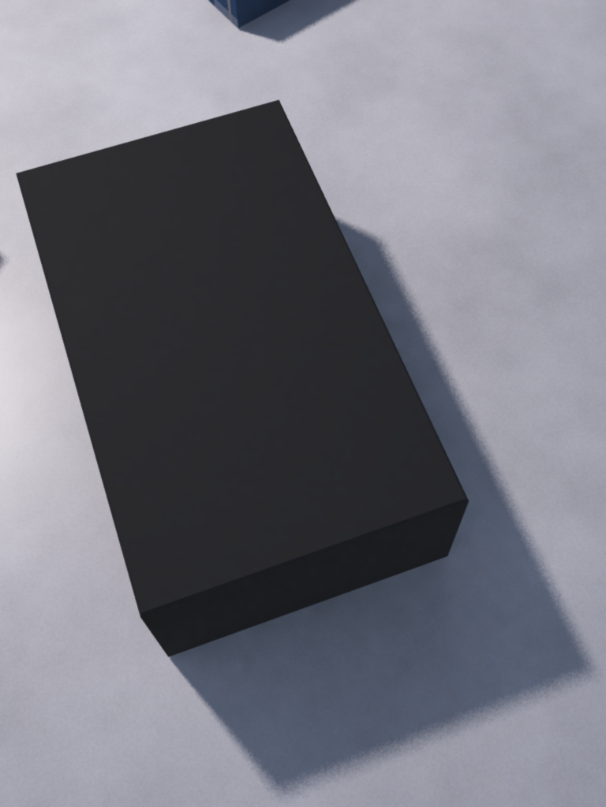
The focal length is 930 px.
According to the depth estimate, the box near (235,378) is 26 centimetres from the camera.
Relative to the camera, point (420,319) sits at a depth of 33 centimetres.
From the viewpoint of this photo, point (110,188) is 30 centimetres away.
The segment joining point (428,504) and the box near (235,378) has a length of 7 centimetres.
